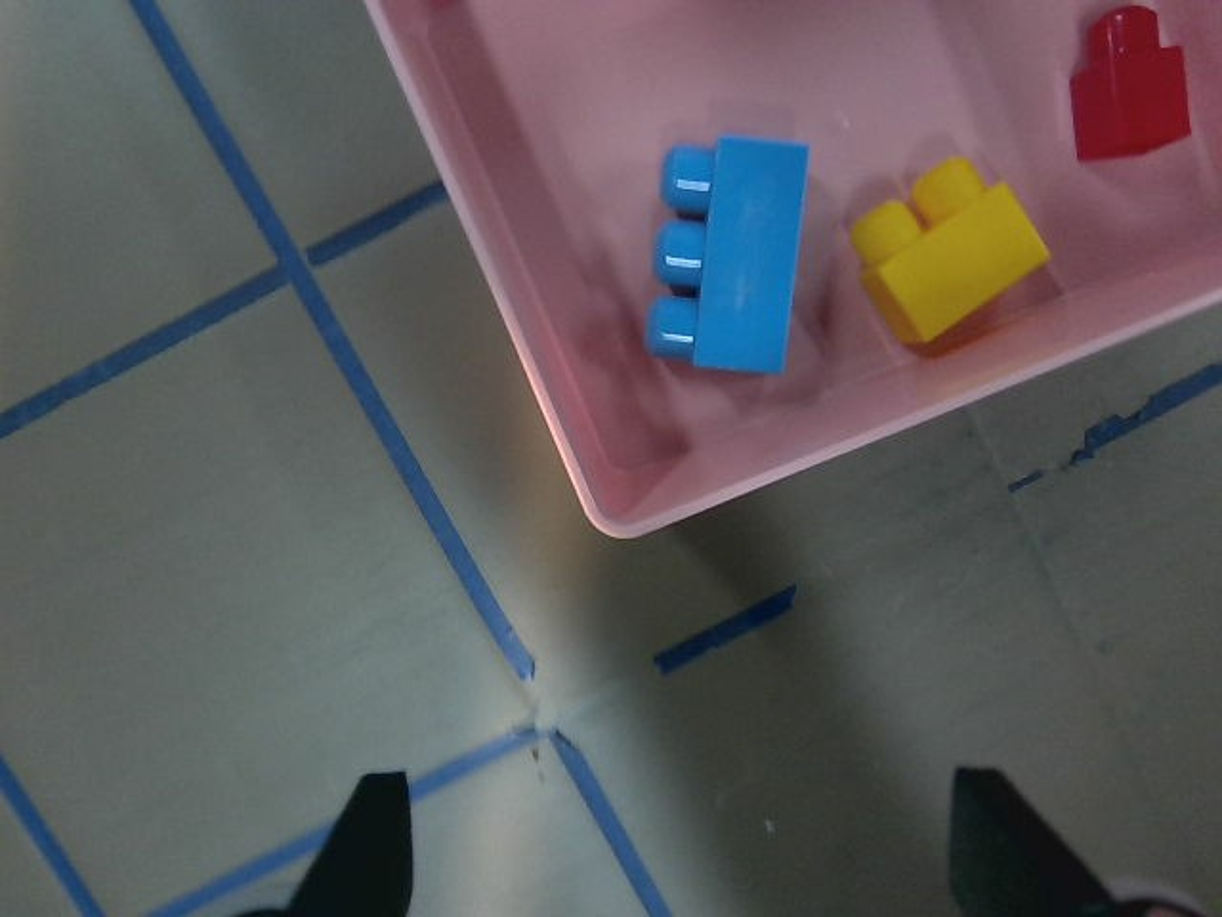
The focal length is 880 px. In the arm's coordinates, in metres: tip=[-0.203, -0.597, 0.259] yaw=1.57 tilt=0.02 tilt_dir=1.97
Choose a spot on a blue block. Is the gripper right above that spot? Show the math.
Blue block: at (732, 258)
Where the gripper would land: (634, 528)
Gap right in the picture ~ 0.041 m
Gap up in the picture ~ 0.121 m
Picture right, in the arm's axes = (cos(yaw), sin(yaw)) = (cos(1.57), sin(1.57)) = (0.001, 1.000)
Picture up, in the arm's axes = (-sin(yaw), cos(yaw)) = (-1.000, 0.001)
Move = gap right * picture right + gap up * picture up = 0.041 * (0.001, 1.000) + 0.121 * (-1.000, 0.001) = (-0.121, 0.041) m
Target = tip + move = (-0.203, -0.597) + (-0.121, 0.041) = (-0.324, -0.556) m
Distance to move = sqrt((-0.121)**2 + 0.041**2) = 0.128 m
Lined up (within 0.02 m)? 0.128 >= 0.02, so no
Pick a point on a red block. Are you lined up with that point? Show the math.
Red block: at (1131, 94)
Where the gripper would land: (634, 528)
Gap right in the picture ~ 0.215 m
Gap up in the picture ~ 0.189 m
Picture right, in the arm's axes = (cos(yaw), sin(yaw)) = (cos(1.57), sin(1.57)) = (0.001, 1.000)
Picture up, in the arm's axes = (-sin(yaw), cos(yaw)) = (-1.000, 0.001)
Move = gap right * picture right + gap up * picture up = 0.215 * (0.001, 1.000) + 0.189 * (-1.000, 0.001) = (-0.189, 0.215) m
Target = tip + move = (-0.203, -0.597) + (-0.189, 0.215) = (-0.392, -0.382) m
Distance to move = sqrt((-0.189)**2 + 0.215**2) = 0.286 m
Lined up (within 0.02 m)? 0.286 >= 0.02, so no
